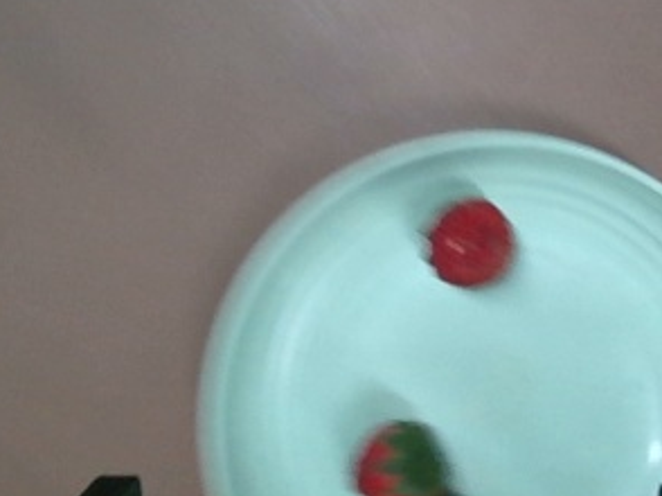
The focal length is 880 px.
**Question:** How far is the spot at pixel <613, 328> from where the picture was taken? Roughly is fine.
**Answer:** Around 30 cm.

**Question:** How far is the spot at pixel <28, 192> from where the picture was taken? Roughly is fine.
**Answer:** Around 35 cm.

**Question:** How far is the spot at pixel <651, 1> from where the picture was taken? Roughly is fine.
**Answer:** Around 29 cm.

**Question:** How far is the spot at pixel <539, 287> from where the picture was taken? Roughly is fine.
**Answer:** Around 30 cm.

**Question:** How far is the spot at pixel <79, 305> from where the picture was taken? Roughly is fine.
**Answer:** Around 34 cm.

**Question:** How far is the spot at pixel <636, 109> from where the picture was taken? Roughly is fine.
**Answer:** Around 30 cm.

